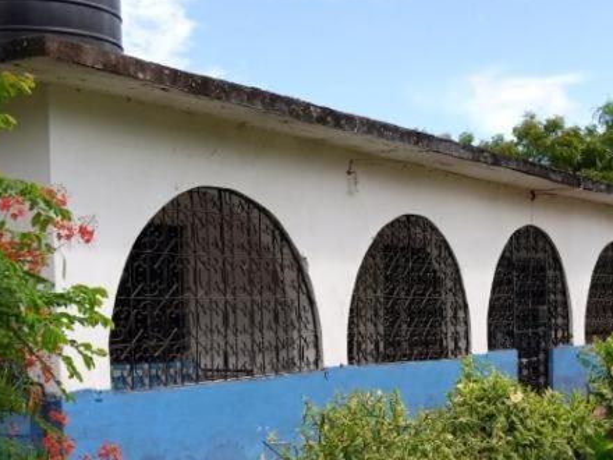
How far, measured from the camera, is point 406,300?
9.65 m

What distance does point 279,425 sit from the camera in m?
7.60

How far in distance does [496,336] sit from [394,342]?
2145 mm

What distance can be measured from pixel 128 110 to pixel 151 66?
27.8 inches

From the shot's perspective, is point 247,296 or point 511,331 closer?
point 247,296

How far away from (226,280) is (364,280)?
70.0 inches

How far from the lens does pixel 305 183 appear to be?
8015mm

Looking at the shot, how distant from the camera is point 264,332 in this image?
805cm

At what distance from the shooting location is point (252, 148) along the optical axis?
7.52m

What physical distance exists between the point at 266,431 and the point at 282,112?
2175 millimetres

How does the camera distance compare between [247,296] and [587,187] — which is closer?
[247,296]

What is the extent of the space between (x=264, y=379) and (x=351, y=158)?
1.98 m

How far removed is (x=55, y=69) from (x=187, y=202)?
175 centimetres

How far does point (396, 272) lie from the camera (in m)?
9.74

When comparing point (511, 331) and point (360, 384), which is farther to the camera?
point (511, 331)

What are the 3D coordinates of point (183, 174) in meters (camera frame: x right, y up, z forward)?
(-0.75, 0.33, 6.92)

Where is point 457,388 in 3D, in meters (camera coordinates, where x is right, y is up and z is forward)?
(0.89, -0.93, 6.36)

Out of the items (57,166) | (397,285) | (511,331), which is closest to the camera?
(57,166)

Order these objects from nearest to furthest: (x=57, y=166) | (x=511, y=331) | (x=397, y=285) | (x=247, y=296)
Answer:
(x=57, y=166)
(x=247, y=296)
(x=397, y=285)
(x=511, y=331)

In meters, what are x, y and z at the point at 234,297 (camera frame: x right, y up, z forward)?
(-0.48, -0.46, 7.54)

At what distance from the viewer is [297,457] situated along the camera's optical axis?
507 centimetres

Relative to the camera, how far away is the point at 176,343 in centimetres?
787

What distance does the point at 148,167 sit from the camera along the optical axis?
6.66 m
